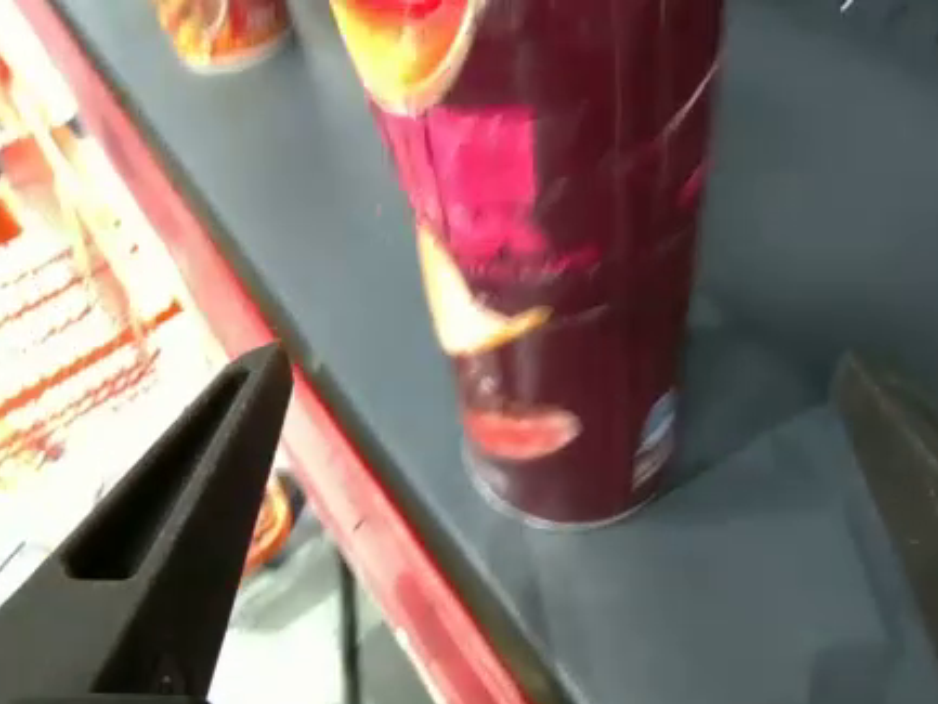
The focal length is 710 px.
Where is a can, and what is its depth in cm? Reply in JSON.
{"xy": [228, 33], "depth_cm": 36.3}
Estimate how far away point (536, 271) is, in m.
0.129
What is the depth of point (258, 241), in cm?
30.0
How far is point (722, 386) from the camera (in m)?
0.238
